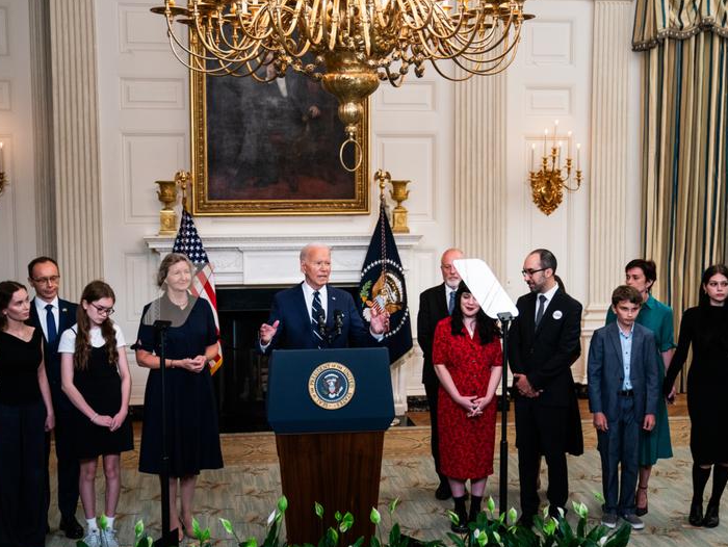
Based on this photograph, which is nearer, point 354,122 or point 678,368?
point 354,122

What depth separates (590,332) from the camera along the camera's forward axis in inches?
341

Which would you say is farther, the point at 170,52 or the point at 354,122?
the point at 170,52

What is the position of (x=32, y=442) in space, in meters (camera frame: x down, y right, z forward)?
(0.86, -1.69, 4.78)

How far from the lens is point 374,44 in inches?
162

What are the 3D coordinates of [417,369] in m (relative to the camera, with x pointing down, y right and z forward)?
(0.86, 0.48, 8.44)

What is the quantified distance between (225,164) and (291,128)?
66cm

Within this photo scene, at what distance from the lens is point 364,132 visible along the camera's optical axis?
8233mm

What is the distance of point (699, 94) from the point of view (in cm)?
862

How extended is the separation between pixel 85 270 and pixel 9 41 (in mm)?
2034

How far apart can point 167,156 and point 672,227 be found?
4.62 meters

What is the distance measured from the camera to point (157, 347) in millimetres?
4378

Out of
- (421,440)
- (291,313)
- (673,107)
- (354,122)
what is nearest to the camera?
(354,122)

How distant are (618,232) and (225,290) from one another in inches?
142

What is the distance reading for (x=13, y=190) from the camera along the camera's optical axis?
7991 millimetres

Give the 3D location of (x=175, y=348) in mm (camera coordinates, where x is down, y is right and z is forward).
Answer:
(393, -984, 4897)

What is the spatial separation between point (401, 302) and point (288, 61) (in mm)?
3732

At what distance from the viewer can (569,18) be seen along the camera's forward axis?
28.0ft

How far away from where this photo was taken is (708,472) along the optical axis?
5336mm

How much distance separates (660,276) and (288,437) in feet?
18.1

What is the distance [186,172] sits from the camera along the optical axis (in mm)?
8049

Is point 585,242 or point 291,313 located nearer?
point 291,313

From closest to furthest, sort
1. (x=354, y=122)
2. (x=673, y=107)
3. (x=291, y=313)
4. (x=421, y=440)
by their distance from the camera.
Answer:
(x=354, y=122) → (x=291, y=313) → (x=421, y=440) → (x=673, y=107)
